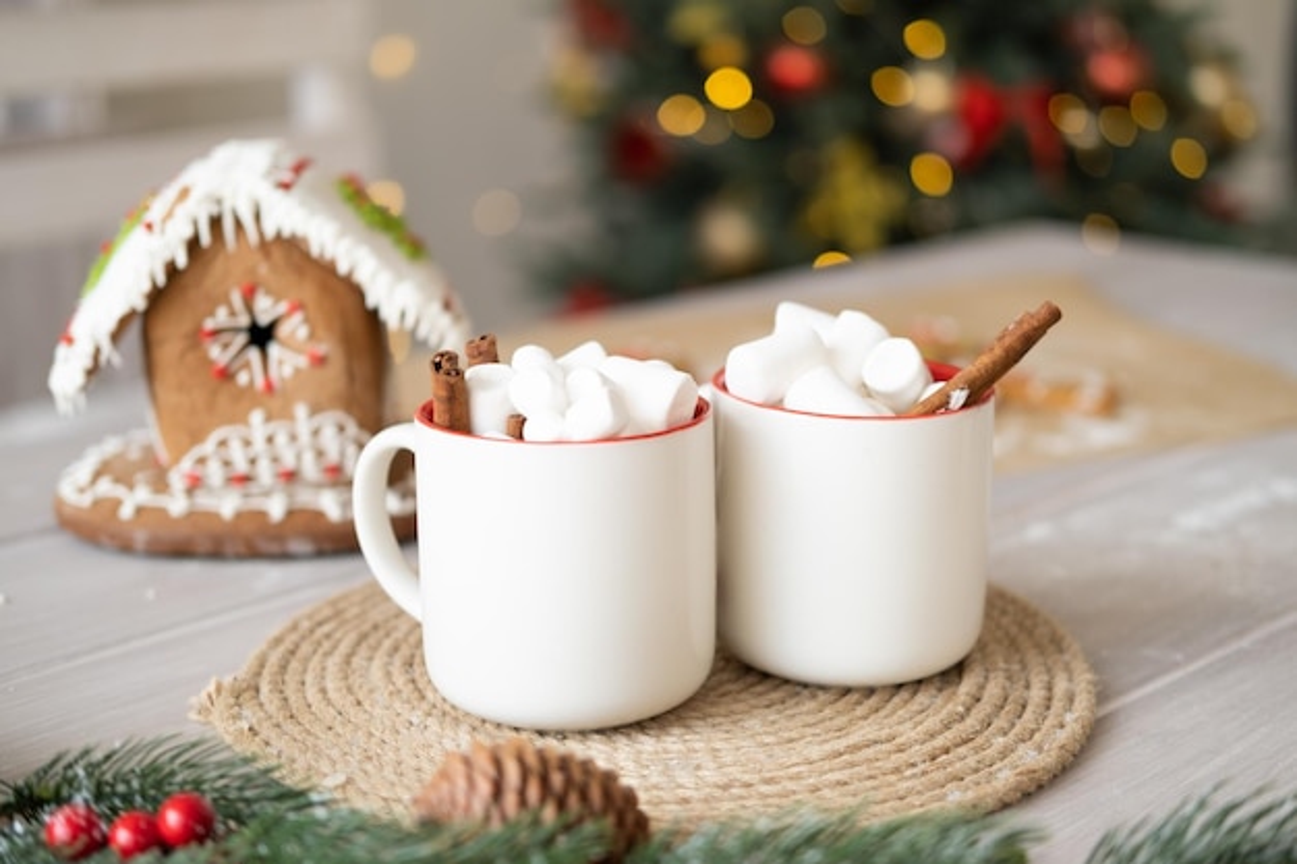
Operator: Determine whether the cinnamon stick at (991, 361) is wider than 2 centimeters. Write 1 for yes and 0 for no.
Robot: 0
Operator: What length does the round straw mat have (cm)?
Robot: 27.6 centimeters
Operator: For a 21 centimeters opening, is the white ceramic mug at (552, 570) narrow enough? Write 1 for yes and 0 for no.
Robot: 1
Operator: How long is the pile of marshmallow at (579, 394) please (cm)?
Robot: 6.9 centimeters
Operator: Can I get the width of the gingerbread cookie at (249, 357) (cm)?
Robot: 16.1 centimeters
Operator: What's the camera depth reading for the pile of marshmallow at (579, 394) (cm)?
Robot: 76.9 centimeters
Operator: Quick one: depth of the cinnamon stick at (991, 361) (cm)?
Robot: 79.6 centimeters
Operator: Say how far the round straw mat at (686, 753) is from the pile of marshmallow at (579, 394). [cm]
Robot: 11.3 centimeters
